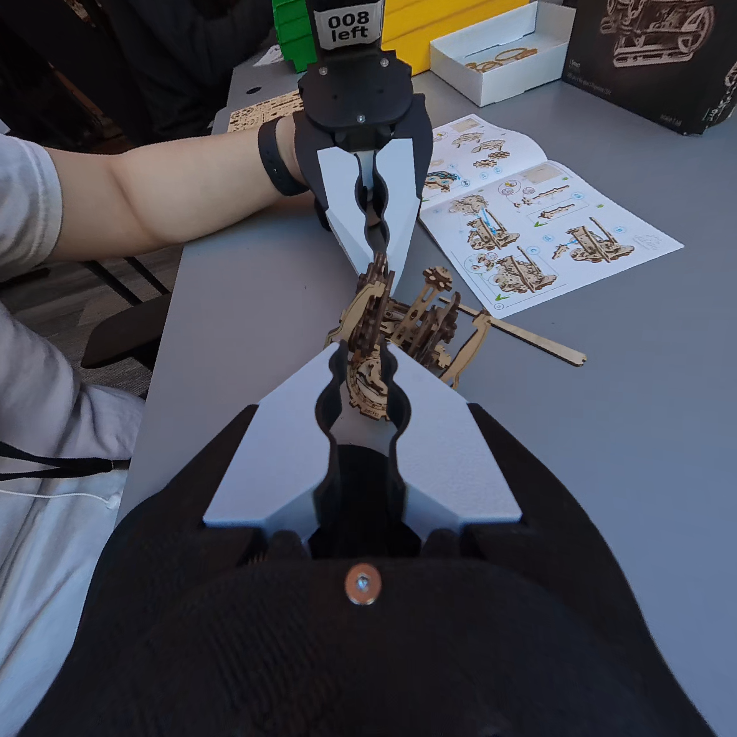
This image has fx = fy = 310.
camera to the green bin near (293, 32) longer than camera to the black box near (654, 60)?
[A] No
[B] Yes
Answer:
B
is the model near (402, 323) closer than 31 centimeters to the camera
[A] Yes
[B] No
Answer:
A
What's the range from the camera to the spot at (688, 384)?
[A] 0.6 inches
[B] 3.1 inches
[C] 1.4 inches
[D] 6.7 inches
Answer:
D
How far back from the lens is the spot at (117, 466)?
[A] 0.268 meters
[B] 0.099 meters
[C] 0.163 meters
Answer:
A
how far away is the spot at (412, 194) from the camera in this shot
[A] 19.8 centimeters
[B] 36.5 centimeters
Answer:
A
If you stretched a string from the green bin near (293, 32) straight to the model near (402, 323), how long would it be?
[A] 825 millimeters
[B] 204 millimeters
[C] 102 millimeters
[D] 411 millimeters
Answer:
A
